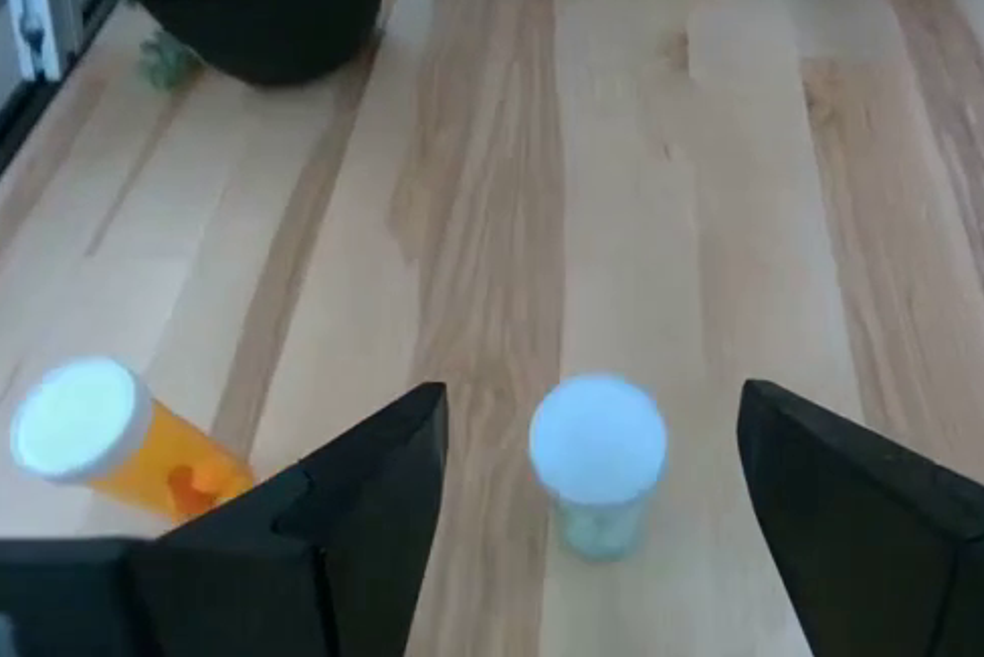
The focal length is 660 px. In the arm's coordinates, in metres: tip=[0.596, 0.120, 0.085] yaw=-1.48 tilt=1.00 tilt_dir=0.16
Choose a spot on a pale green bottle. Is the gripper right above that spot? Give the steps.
Pale green bottle: at (597, 461)
Where the gripper would land: (602, 449)
Gap right in the image ~ -0.001 m
Gap up in the image ~ -0.002 m
Image right, in the arm's axes = (cos(yaw), sin(yaw)) = (cos(-1.48), sin(-1.48)) = (0.091, -0.996)
Image up, in the arm's axes = (-sin(yaw), cos(yaw)) = (0.996, 0.091)
Move = gap right * image right + gap up * image up = -0.001 * (0.091, -0.996) + (-0.002) * (0.996, 0.091) = (-0.002, 0.001) m
Target = tip + move = (0.596, 0.120) + (-0.002, 0.001) = (0.594, 0.121) m
Distance to move = sqrt((-0.002)**2 + 0.001**2) = 0.002 m
Lined up (within 0.02 m)? 0.002 < 0.02, so yes
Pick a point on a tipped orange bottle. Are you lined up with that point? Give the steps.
Tipped orange bottle: at (112, 443)
Where the gripper would land: (602, 449)
Gap right in the image ~ -0.099 m
Gap up in the image ~ 0.004 m
Image right, in the arm's axes = (cos(yaw), sin(yaw)) = (cos(-1.48), sin(-1.48)) = (0.091, -0.996)
Image up, in the arm's axes = (-sin(yaw), cos(yaw)) = (0.996, 0.091)
Move = gap right * image right + gap up * image up = -0.099 * (0.091, -0.996) + 0.004 * (0.996, 0.091) = (-0.005, 0.099) m
Target = tip + move = (0.596, 0.120) + (-0.005, 0.099) = (0.591, 0.219) m
Distance to move = sqrt((-0.005)**2 + 0.099**2) = 0.099 m
Lined up (within 0.02 m)? 0.099 >= 0.02, so no
